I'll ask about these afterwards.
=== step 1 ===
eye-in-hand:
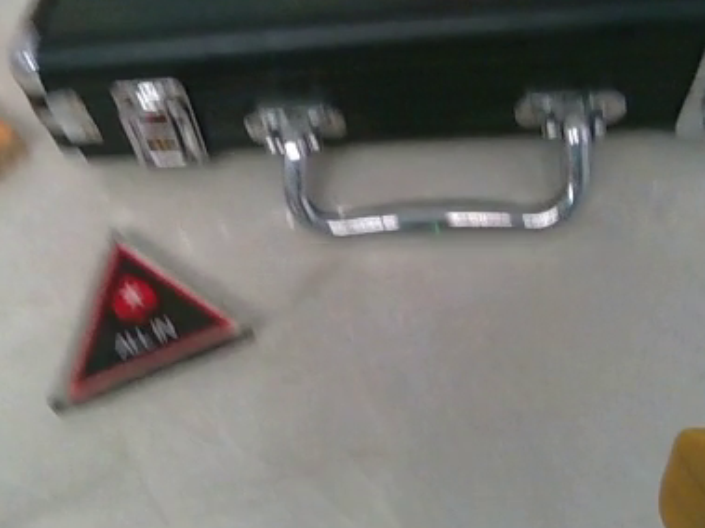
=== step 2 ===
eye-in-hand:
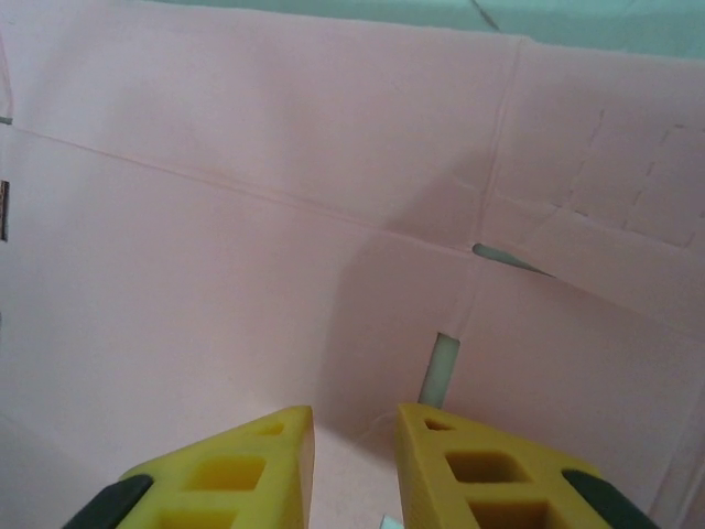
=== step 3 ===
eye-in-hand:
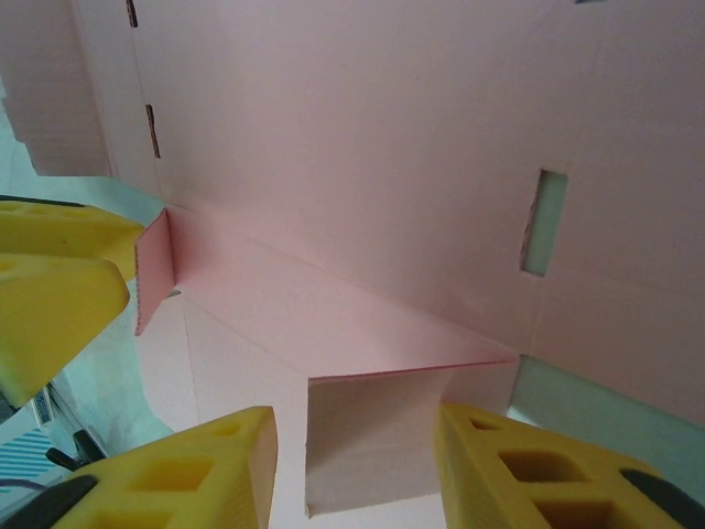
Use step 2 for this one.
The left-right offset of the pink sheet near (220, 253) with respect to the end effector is 3.4 cm left.
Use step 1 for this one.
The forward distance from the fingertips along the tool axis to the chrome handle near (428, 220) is 15.7 cm.
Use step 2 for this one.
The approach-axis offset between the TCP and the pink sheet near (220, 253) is 3.3 cm.
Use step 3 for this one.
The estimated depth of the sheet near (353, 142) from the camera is 10.5 cm.
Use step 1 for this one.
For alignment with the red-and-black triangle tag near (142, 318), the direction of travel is left.
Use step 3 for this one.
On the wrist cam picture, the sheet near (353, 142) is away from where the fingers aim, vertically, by 5.3 cm up.
